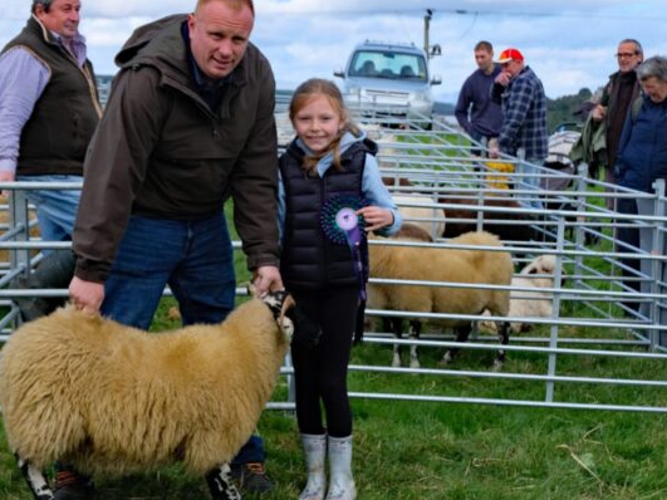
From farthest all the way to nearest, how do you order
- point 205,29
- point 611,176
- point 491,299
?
point 611,176 > point 491,299 > point 205,29

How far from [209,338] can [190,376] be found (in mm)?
192

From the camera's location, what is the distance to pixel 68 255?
541 cm

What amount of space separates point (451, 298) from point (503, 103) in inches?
178

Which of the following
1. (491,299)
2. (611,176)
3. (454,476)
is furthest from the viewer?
(611,176)

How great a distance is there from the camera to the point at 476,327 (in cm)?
799

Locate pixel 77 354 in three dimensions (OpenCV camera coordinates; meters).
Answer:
(-0.95, 0.39, 3.89)

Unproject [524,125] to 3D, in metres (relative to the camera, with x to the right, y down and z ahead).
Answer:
(1.97, -1.29, 11.24)

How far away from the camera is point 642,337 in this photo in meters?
8.16

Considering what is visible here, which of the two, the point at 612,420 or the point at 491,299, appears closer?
the point at 612,420

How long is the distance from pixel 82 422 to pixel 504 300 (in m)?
4.33

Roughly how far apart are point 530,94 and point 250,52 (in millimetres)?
7155

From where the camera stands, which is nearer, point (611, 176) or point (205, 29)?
point (205, 29)

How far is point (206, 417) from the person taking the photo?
4.05m

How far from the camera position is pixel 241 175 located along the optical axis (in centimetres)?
426

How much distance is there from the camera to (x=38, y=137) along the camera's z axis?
562 cm

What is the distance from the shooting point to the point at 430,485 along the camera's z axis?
4.79 m

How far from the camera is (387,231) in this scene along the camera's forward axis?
14.4 ft

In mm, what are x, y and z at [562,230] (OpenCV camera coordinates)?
(1428, -121, 6818)

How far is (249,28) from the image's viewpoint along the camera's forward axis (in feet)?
12.7

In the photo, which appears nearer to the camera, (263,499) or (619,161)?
(263,499)

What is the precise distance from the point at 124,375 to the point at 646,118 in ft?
18.0

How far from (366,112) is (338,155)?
14448 mm
